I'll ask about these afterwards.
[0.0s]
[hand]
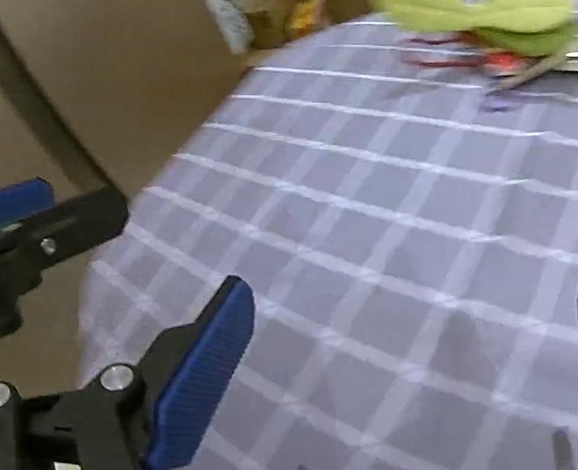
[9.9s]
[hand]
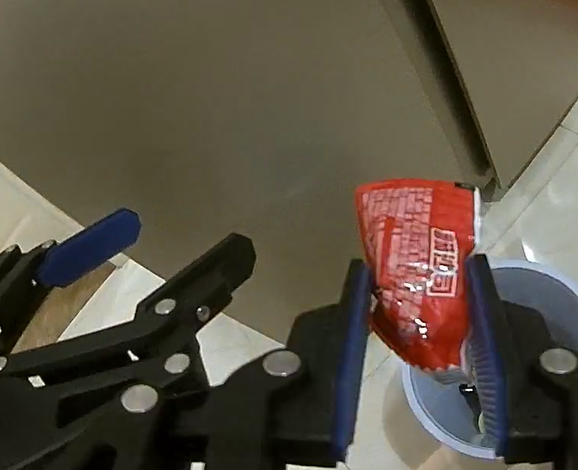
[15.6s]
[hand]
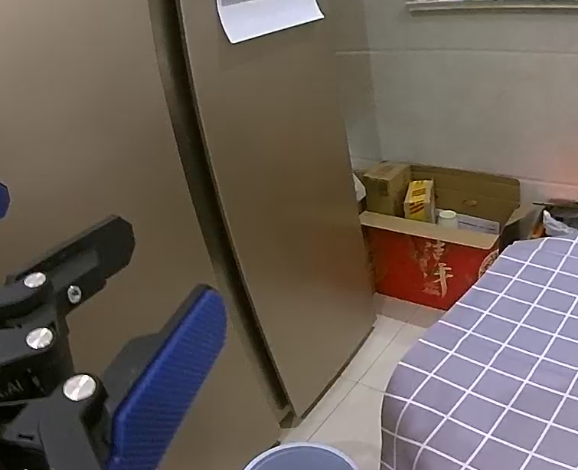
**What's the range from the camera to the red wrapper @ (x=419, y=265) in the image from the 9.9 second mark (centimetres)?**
11 cm

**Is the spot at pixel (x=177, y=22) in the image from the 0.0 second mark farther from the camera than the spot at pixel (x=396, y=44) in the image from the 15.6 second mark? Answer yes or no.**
No

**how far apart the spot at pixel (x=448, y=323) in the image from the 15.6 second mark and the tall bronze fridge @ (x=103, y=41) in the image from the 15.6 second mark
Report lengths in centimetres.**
60 cm

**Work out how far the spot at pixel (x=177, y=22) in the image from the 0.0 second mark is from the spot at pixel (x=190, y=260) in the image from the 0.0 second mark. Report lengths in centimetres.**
81 cm

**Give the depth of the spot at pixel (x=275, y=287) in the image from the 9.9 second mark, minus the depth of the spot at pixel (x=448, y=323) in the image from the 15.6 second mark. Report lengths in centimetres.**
20 cm

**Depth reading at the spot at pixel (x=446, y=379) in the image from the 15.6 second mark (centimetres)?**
39 cm

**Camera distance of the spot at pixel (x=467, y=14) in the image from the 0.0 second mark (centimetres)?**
24 cm

